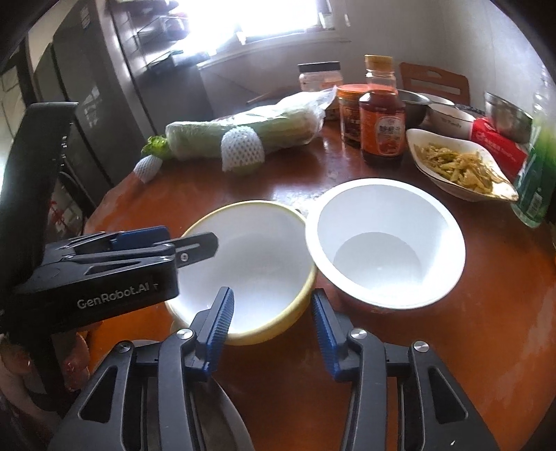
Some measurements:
Of the point at (205, 100) and the point at (311, 365), which has the smaller depth?
Answer: The point at (311, 365).
How far from the camera would you say the point at (413, 163) is?
Answer: Approx. 248 mm.
I wonder if the point at (194, 202) is further away from the camera than the point at (390, 330).
Answer: Yes.
which of the point at (407, 354) and the point at (266, 290) does the camera see from farther away
Answer: The point at (266, 290).
